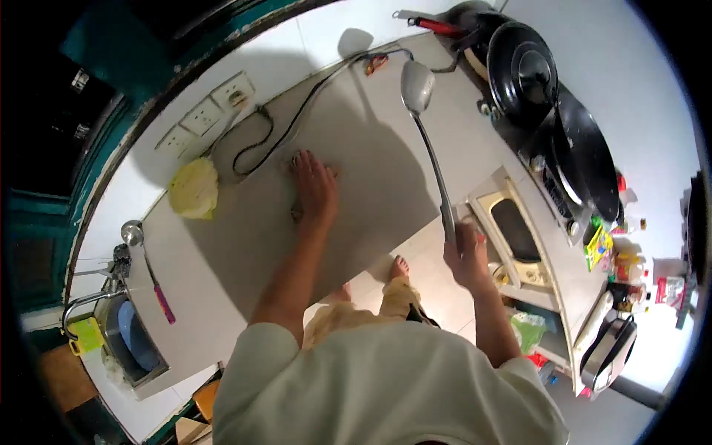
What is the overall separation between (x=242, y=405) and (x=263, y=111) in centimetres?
59.8

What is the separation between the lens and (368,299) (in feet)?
3.987

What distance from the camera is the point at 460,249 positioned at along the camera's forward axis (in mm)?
357

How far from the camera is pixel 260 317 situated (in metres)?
0.312

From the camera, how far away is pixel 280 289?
334mm

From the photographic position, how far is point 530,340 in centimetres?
87.7

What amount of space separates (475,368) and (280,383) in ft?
0.755

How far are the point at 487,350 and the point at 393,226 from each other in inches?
12.95

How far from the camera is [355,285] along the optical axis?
125.8cm

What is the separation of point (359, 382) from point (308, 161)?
0.417m

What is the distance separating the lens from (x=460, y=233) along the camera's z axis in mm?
359

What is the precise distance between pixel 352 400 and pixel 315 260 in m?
0.270

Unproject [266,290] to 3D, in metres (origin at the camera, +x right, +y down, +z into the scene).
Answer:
(-0.149, 0.101, 0.338)

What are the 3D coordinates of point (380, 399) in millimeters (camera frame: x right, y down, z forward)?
(22, 175, 183)

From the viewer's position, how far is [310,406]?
6.43 inches

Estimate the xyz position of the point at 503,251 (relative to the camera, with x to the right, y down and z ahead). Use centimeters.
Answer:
(69.9, 11.6, 93.4)

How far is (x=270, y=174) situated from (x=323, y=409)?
456mm

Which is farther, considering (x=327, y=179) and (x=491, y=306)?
(x=327, y=179)

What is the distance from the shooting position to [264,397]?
0.516 ft
